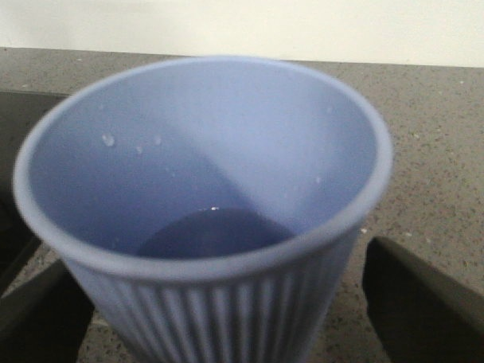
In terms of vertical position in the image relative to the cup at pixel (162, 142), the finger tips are further down.
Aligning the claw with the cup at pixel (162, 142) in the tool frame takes 25 mm left and 30 mm up.
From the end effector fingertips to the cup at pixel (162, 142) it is 51 mm.
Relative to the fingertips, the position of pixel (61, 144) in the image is higher.
